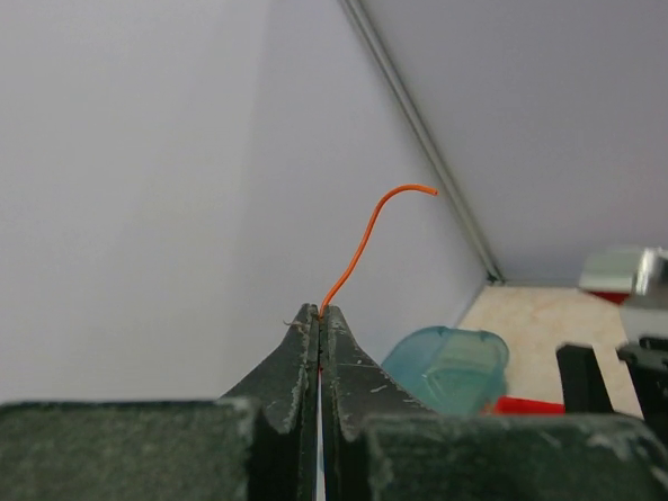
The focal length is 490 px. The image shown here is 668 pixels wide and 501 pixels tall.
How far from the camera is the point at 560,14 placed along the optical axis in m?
0.759

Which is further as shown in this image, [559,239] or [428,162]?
[428,162]

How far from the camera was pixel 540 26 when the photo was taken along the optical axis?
31.04 inches

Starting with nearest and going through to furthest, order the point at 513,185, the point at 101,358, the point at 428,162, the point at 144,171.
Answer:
the point at 101,358 < the point at 144,171 < the point at 513,185 < the point at 428,162

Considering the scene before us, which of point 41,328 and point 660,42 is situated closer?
point 41,328

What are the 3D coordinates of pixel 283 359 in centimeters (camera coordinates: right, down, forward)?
(-1.0, 2.2, 9.9)

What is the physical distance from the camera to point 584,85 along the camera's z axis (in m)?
0.803

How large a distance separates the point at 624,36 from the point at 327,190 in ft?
1.718

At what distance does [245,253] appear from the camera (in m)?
0.809

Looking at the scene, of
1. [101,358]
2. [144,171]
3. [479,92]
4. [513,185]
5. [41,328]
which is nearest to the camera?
[41,328]

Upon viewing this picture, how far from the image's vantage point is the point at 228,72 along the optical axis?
80.3 cm

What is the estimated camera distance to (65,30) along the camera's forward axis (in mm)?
654

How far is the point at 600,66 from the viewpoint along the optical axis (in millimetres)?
771

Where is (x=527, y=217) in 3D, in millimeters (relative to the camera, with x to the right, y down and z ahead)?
(410, -69, 1043)

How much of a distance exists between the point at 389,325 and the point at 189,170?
506 millimetres

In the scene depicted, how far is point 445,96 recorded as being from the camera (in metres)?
0.983

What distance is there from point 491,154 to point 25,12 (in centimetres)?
82.8

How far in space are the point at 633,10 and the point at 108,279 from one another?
83.6 centimetres

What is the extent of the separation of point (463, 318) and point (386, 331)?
21.5cm

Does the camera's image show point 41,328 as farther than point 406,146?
No

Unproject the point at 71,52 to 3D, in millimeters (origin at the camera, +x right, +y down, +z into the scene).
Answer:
(-362, -273, 658)

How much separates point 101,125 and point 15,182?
0.139m

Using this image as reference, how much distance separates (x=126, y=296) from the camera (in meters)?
0.689
